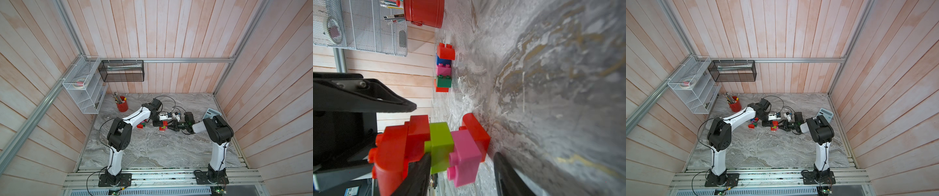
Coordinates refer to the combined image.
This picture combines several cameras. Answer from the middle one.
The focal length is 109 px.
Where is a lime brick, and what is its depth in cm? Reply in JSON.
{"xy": [442, 144], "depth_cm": 9.1}
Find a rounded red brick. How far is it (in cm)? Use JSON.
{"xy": [389, 152], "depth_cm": 8.4}
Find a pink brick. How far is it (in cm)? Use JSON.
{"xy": [465, 156], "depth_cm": 8.7}
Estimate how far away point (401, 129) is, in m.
0.107
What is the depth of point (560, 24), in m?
0.056
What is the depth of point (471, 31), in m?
0.155
